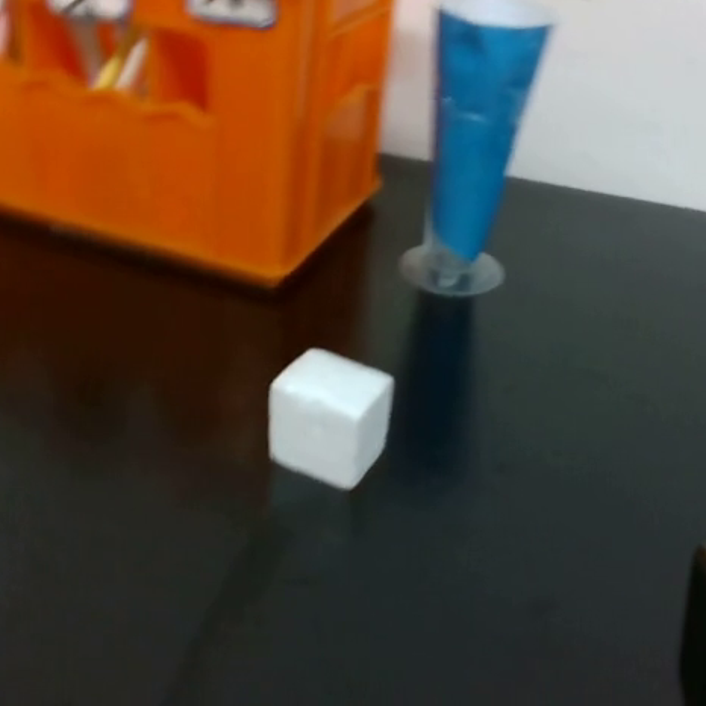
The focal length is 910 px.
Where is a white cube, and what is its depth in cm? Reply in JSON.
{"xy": [332, 418], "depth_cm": 30.6}
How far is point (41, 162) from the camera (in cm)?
42.9
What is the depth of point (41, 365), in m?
0.363
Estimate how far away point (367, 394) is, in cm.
31.1
